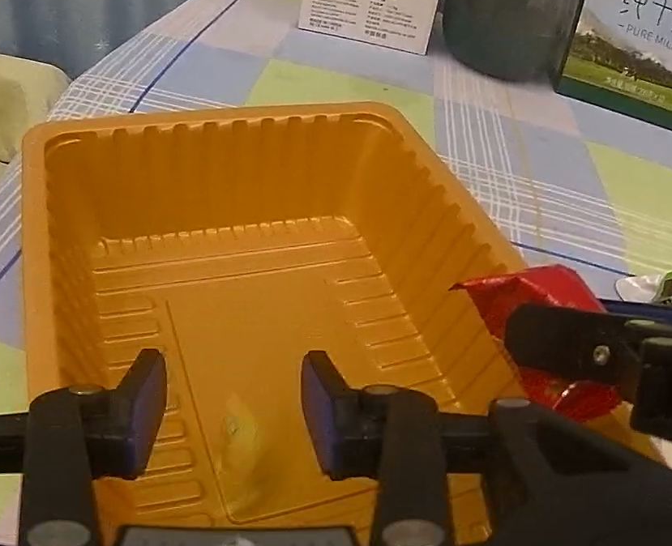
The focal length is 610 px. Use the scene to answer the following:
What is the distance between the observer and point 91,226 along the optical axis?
0.308 m

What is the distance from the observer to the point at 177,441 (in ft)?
0.809

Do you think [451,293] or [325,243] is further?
[325,243]

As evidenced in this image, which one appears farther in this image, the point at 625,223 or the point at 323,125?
the point at 625,223

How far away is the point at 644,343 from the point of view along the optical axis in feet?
0.370

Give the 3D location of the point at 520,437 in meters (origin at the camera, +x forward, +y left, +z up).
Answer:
(0.089, -0.029, -0.025)

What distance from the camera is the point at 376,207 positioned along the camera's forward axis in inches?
13.91

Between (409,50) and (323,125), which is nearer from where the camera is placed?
(323,125)

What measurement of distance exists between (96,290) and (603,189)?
0.389 meters

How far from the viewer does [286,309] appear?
1.030 feet

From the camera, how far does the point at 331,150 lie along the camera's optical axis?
1.144 ft

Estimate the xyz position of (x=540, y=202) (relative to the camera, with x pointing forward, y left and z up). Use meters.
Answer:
(0.426, -0.151, 0.049)

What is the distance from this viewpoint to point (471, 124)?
1.614ft

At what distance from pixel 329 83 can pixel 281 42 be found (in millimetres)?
86

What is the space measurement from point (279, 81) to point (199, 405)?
0.311 meters

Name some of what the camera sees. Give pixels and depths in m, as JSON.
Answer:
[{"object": "orange plastic tray", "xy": [219, 158], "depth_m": 0.322}, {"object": "small yellow-green candy", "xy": [236, 432], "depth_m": 0.257}]

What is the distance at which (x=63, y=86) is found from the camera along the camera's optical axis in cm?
81.4

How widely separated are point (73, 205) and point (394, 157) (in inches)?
7.05
